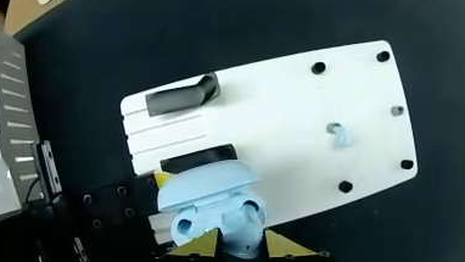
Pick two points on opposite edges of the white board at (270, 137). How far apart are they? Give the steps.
Actual span ≈ 15.8 cm
Edge pixels: (255, 64), (289, 221)
Span in the image = √((289 - 255)² + (221 - 64)²) = 161 px
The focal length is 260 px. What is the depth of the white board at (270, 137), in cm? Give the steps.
Depth = focal length · actual span / span in the image = 260 · 15.8 / 161 = 25.5 cm
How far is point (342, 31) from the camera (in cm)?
25.1
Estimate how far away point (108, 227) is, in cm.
11.9
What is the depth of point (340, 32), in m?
0.251
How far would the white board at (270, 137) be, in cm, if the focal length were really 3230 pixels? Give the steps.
Depth = focal length · actual span / span in the image = 3230 · 15.8 / 161 = 317.0 cm
